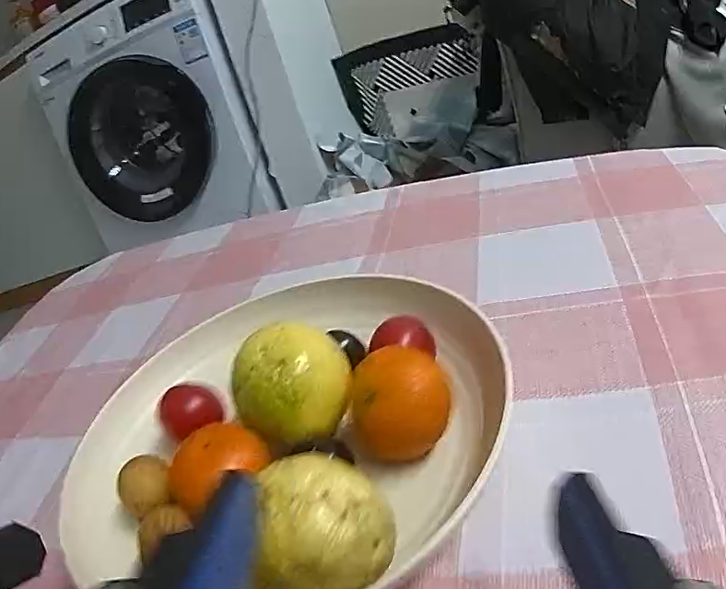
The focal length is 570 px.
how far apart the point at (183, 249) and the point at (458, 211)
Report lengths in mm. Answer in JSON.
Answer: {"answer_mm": 262}
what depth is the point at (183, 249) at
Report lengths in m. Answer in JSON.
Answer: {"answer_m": 0.508}
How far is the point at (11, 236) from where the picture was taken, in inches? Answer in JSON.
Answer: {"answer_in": 74.9}
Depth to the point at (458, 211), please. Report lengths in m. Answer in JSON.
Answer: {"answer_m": 0.390}
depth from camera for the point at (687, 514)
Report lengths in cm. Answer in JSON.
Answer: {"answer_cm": 14.8}
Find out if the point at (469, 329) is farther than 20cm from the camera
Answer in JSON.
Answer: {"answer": true}
